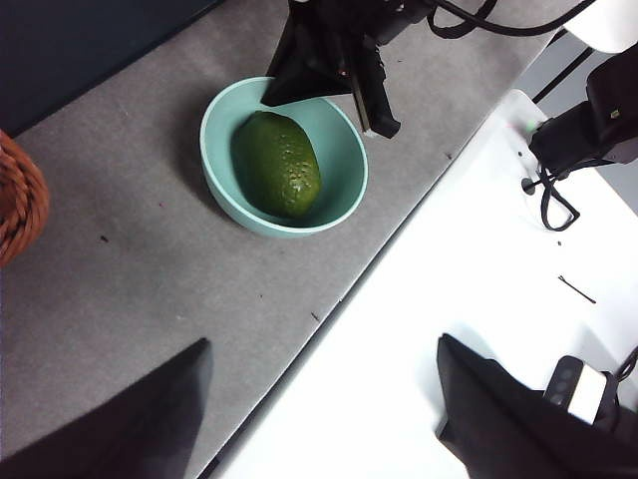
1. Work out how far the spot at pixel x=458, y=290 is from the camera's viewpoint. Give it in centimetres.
about 41.5 centimeters
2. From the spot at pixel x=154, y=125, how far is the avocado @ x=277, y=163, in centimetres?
about 10.0 centimeters
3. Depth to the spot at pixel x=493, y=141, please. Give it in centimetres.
about 48.4 centimeters
